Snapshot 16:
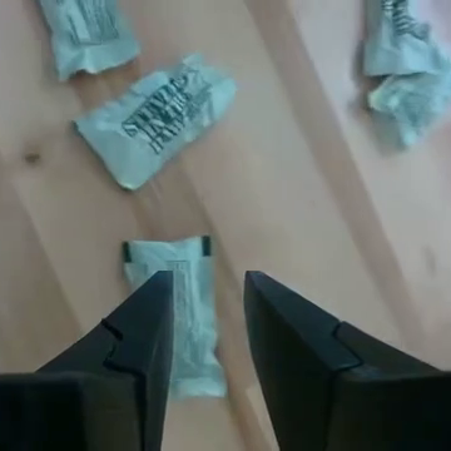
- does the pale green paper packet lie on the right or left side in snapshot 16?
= left
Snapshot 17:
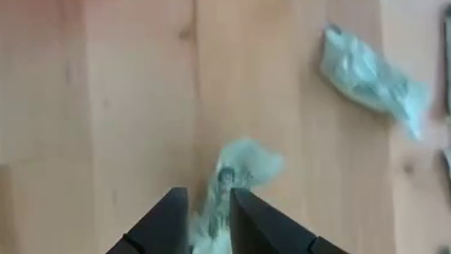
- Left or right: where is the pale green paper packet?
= right
